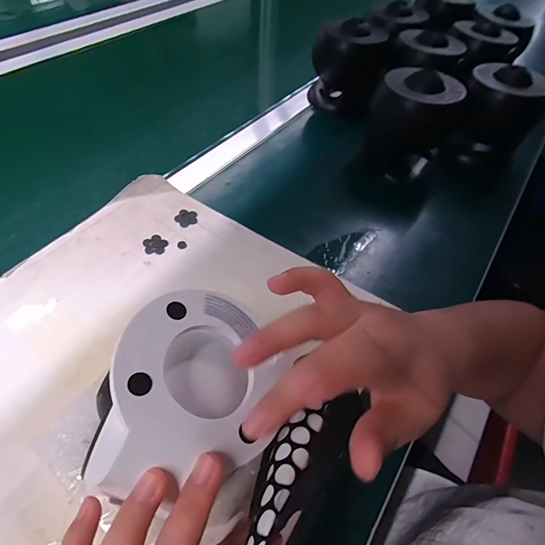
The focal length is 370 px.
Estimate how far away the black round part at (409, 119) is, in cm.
49.7
